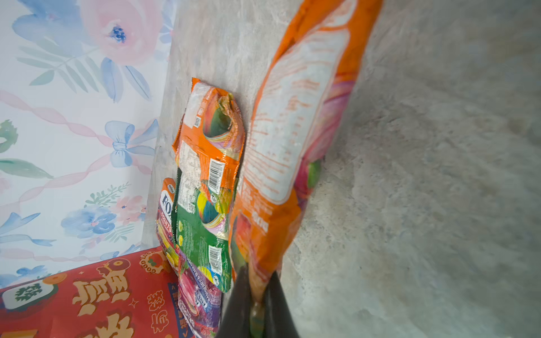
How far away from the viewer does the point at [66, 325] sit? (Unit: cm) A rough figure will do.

Roughly 27 centimeters

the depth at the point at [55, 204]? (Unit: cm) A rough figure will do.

Roughly 52 centimeters

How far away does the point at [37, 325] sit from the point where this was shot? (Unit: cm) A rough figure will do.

Roughly 26 centimeters

